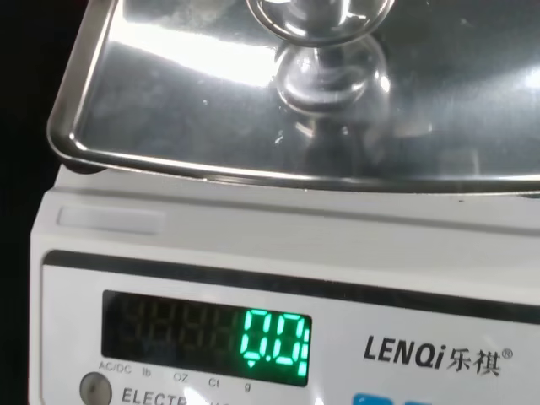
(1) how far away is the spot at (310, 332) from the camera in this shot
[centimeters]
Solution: 17.0 cm
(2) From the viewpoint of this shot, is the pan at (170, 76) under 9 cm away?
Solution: no
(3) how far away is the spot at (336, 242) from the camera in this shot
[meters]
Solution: 0.176 m
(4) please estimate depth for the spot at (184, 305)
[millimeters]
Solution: 178 mm
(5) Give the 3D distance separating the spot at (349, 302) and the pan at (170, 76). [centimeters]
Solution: 10.2 cm
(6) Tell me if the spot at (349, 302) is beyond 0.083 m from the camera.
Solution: yes
